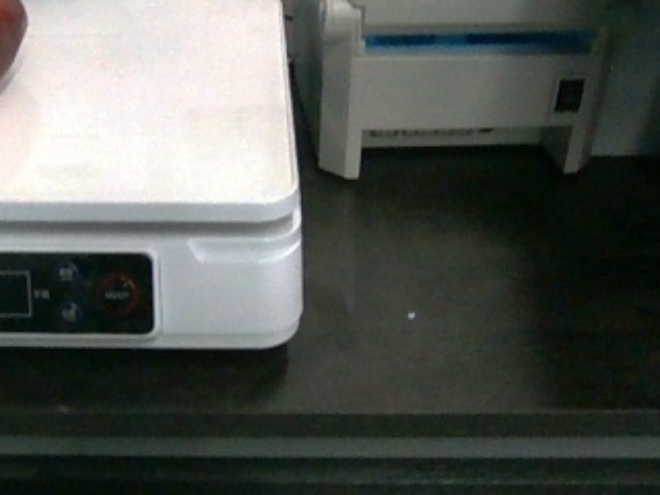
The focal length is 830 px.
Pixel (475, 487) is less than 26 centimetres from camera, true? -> nope
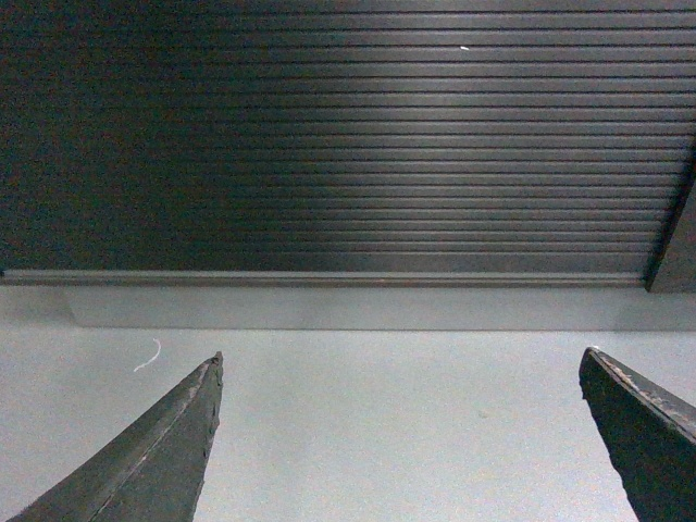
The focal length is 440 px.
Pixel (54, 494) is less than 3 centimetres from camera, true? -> nope
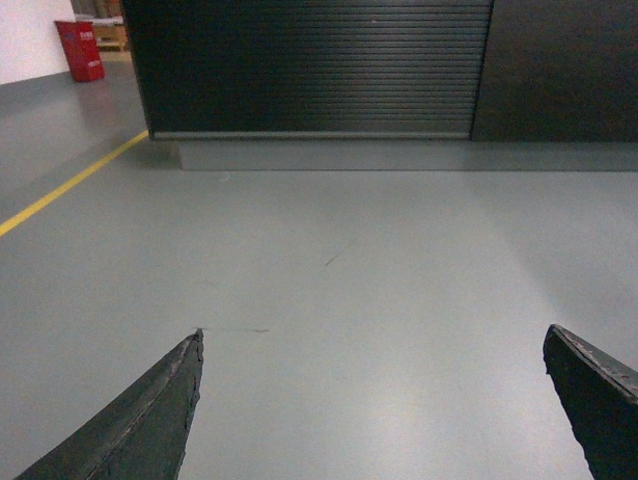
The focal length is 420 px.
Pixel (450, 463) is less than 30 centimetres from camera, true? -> nope
